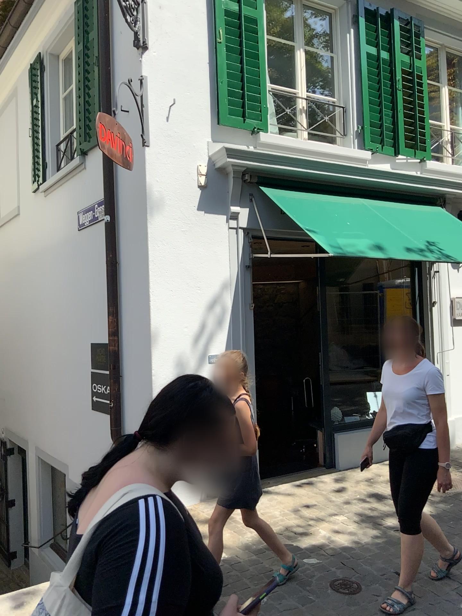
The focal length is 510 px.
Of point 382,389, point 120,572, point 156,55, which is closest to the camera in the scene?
point 120,572

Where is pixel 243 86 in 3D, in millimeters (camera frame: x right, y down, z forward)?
(104, -2063, 4820)

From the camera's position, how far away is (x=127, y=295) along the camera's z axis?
457 cm

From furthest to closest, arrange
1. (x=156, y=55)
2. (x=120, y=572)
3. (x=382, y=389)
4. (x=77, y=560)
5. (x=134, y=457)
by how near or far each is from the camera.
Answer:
1. (x=156, y=55)
2. (x=382, y=389)
3. (x=134, y=457)
4. (x=77, y=560)
5. (x=120, y=572)

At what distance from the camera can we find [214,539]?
10.6 ft

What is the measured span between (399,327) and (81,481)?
87.9 inches

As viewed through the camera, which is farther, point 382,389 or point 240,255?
point 240,255

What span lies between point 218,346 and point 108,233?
1.47 meters

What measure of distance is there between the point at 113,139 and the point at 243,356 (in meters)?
2.50

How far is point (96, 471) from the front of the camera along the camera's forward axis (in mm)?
1200

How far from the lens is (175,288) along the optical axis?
14.7 ft

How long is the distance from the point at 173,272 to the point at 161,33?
2110 mm

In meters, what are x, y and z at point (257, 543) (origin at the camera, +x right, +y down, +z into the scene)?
(0.18, 1.64, 3.54)

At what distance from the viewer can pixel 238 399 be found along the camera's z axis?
2949mm

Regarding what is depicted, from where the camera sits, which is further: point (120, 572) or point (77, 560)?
point (77, 560)

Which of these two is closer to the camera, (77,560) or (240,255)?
(77,560)

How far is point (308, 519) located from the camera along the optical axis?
3977 millimetres

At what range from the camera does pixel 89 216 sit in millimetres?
4961

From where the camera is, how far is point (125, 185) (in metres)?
4.58

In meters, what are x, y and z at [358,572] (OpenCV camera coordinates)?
(0.79, 1.66, 3.20)

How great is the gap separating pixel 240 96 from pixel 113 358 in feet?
8.97

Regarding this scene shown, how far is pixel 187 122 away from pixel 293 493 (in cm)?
346

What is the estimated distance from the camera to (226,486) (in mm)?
2947
